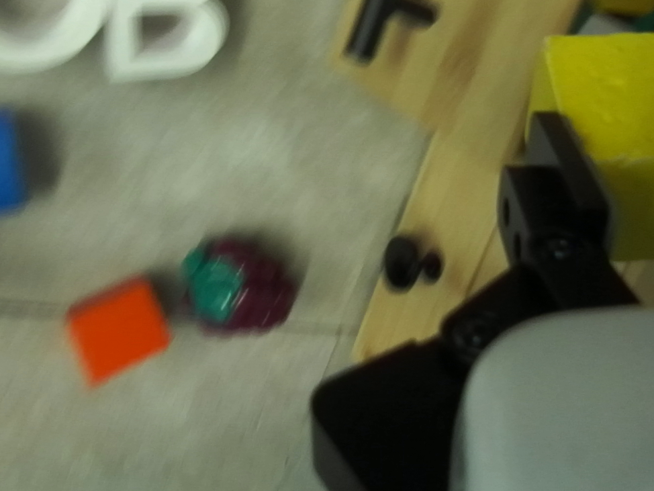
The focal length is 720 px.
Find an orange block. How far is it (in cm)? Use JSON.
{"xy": [119, 331], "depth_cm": 33.7}
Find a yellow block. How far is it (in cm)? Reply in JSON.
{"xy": [638, 89], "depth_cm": 16.4}
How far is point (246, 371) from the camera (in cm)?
42.1
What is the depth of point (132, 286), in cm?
35.2
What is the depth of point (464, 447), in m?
0.07
